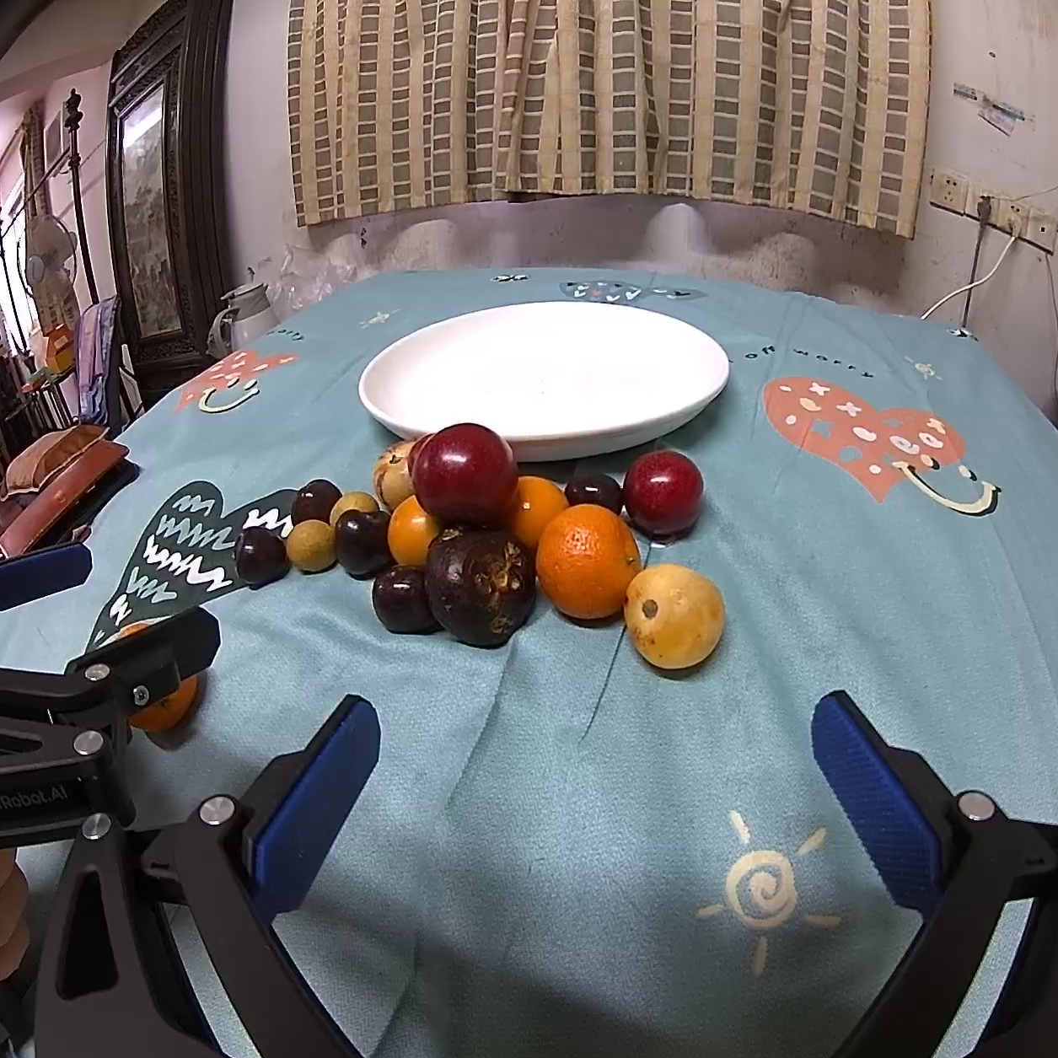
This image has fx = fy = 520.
Cropping in from just one edge, from which edge, top or bottom, would the yellow round fruit seen at (308, 545) survive longer than the kettle? top
To move the kettle toward the middle of the image, do I slide it left or right? right
Imagine wiping the image blank with a sideways stroke beginning at the right border. Does the kettle vanish ahead of the centre point? no
Would turning the camera to the left make the yellow round fruit seen at (308, 545) drift toward the edge of the frame? no
Does a tool sliding straight from the yellow round fruit seen at (308, 545) to the orange seen at (589, 553) move toward the image's right edge? yes
Were the two exactly the same model, which would appear tinier in this gripper's view, the kettle or the orange seen at (589, 553)? the kettle
